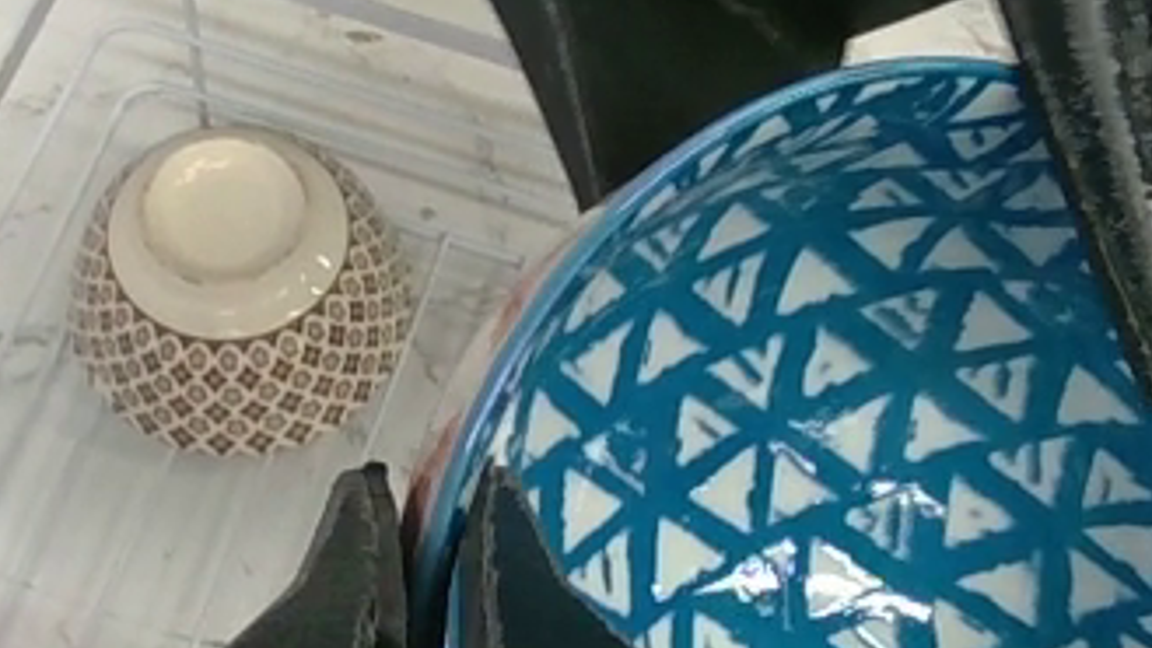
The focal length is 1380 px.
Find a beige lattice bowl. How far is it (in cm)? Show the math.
Pixel: (239, 285)
Opposite edges: (75, 292), (404, 292)
Size in the image = 404 - 75 = 329 px
Physical size ≈ 10.4 cm
Depth = focal length × physical size / size in the image = 1380 × 10.4 / 329 = 43.6 cm
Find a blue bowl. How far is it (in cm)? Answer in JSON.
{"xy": [824, 418], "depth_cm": 18.6}
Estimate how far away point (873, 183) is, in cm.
16.7
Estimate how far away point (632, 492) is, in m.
0.179
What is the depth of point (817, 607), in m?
0.190
